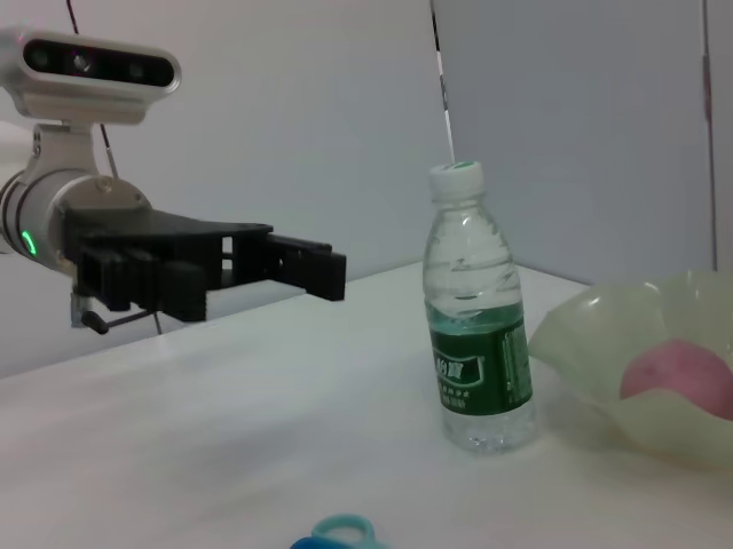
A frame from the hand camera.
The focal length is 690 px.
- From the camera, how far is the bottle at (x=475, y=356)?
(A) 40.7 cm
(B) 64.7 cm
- A
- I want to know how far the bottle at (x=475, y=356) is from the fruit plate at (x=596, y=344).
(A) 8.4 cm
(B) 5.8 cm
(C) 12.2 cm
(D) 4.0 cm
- C
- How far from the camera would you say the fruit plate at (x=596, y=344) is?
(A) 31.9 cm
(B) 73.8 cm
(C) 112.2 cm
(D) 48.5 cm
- D
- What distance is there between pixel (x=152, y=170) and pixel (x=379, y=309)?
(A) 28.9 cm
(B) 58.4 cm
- A
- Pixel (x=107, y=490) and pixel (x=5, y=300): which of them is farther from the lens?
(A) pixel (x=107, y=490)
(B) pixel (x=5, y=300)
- B
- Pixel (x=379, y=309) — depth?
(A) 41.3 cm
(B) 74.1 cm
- B
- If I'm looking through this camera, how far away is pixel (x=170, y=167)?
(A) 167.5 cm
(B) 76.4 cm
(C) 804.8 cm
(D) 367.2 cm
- B
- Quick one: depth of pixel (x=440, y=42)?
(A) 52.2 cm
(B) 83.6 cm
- B
